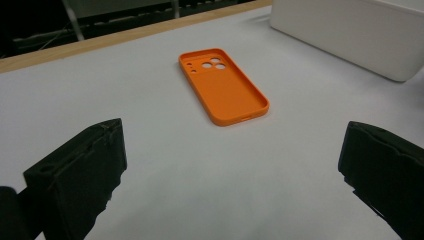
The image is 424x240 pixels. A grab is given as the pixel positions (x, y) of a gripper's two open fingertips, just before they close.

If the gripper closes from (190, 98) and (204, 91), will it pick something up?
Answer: Yes

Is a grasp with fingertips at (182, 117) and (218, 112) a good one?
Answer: No

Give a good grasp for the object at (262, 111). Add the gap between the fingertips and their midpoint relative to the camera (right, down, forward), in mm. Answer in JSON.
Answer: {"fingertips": [[178, 91], [210, 87]], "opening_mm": 43, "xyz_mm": [-24, -41, 289]}

